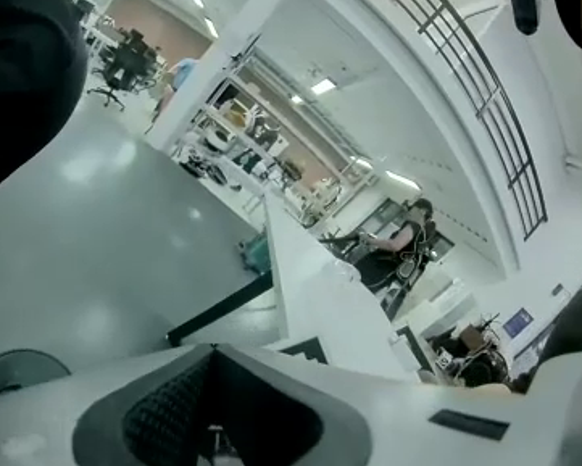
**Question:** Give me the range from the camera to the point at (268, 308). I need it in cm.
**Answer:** 182 centimeters

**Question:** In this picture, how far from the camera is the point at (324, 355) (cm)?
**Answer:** 20 centimeters

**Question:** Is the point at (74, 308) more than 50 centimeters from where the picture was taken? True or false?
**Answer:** True

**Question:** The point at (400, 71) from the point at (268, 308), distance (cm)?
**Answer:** 267 centimeters

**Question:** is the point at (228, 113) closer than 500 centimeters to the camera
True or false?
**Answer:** True

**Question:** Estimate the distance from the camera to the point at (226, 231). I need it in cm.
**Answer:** 230 centimeters

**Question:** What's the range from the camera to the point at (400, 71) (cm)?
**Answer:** 235 centimeters

